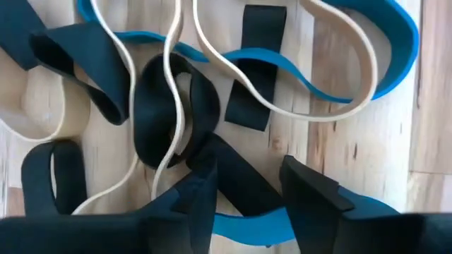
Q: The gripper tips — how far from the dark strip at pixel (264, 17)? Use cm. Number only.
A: 6.9
